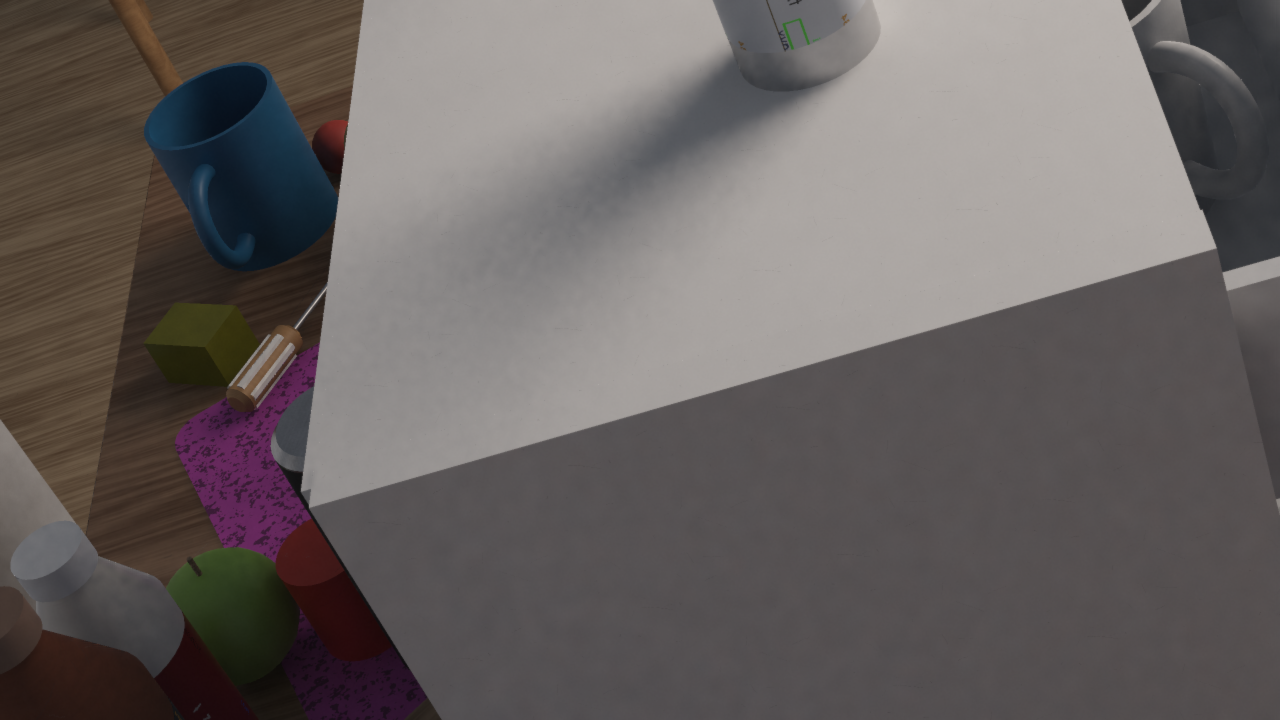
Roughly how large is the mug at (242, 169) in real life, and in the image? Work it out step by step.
Actual size: about 11.4 cm
Endpoints: (193, 78), (290, 257)
Size in the image = sqrt((290 - 193)^2 + (257 - 78)^2) = 204 px
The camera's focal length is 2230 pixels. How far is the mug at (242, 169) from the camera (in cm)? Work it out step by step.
Distance = focal length * actual size / size in the image = 2230 * 11.4 / 204 = 124.6 cm
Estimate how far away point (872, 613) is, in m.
0.655
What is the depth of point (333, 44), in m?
2.890
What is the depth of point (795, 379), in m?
0.596
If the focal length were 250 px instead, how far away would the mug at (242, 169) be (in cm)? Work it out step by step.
Distance = focal length * actual size / size in the image = 250 * 11.4 / 204 = 14.0 cm
